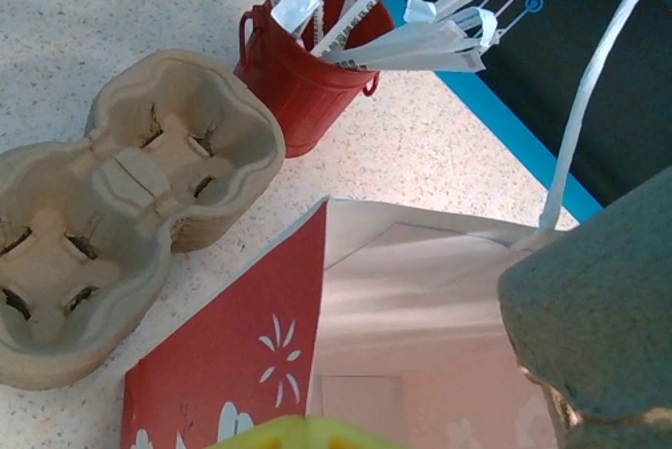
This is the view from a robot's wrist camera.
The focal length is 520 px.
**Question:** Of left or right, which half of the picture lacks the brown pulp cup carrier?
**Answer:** right

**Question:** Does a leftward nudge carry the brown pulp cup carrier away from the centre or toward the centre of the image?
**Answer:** away from the centre

